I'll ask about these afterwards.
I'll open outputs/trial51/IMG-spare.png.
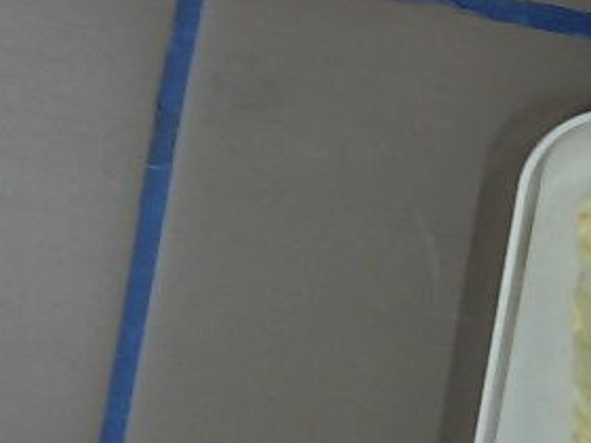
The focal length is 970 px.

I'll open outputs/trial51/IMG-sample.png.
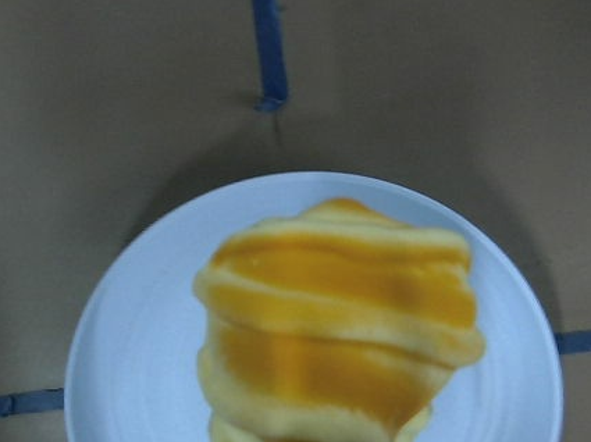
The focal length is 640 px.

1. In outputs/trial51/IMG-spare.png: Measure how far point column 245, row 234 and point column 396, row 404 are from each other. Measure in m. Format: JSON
{"estimate_m": 0.094}
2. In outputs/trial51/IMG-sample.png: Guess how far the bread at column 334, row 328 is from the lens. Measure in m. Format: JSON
{"estimate_m": 0.149}
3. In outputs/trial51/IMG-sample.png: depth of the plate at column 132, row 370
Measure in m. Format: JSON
{"estimate_m": 0.272}
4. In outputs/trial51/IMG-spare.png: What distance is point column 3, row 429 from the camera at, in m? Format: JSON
{"estimate_m": 0.416}
